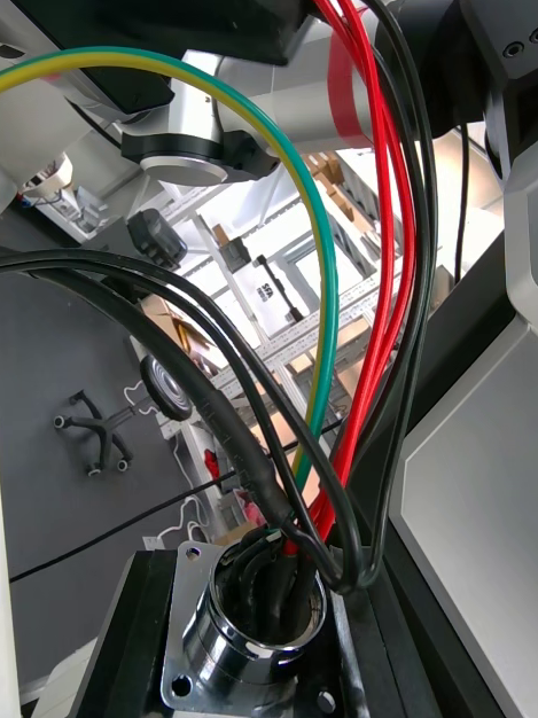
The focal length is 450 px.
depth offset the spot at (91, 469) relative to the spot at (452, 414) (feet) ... 5.5
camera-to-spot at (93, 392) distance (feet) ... 7.2
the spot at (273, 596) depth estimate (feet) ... 0.3
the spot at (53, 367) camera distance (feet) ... 6.6
